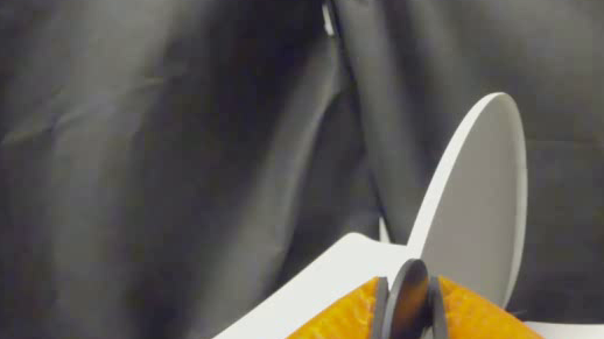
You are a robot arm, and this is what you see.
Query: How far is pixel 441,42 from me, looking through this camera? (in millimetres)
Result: 558 mm.
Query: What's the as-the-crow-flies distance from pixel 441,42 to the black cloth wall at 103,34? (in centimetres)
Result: 53.1 cm.
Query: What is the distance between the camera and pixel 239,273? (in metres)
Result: 0.461 m.
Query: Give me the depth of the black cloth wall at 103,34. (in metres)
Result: 0.421 m.
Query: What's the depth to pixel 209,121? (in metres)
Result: 0.474 m.
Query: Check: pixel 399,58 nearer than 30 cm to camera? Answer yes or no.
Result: No.
